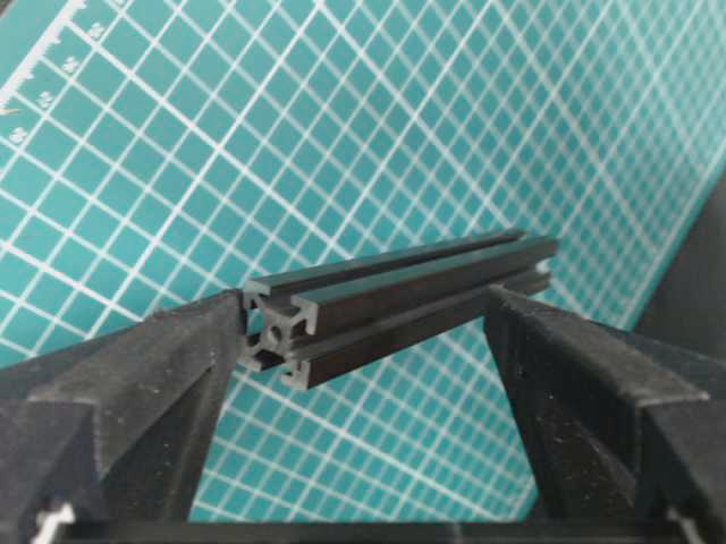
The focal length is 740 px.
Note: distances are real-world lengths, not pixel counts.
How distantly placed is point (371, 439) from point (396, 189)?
0.291 feet

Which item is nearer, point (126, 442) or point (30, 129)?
point (126, 442)

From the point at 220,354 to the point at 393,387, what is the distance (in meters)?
0.129

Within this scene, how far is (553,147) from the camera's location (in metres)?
0.272

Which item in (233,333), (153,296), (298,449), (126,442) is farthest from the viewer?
(298,449)

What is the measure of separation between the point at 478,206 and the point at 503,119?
0.031 metres

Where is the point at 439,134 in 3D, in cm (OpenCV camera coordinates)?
(2.6, -4.7, 23.5)

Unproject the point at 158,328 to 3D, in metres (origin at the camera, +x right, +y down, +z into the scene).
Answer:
(-0.033, 0.007, 0.121)

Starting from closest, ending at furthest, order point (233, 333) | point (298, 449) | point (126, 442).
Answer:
point (126, 442) < point (233, 333) < point (298, 449)

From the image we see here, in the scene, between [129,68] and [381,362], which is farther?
[381,362]

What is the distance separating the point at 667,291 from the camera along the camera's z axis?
0.366 metres

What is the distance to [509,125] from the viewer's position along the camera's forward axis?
10.00 inches

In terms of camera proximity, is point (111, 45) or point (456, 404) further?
point (456, 404)

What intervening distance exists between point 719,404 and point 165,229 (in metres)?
0.139

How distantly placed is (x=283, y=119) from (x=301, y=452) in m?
0.107

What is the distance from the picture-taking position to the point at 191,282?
0.196 meters

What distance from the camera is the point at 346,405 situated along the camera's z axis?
0.806ft

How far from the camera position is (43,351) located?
176mm

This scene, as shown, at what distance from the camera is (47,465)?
3.09 inches

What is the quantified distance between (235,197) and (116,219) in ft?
0.107

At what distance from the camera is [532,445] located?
130 mm

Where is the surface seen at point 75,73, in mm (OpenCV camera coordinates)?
(-62, -46, 161)

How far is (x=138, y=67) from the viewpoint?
17.0 centimetres
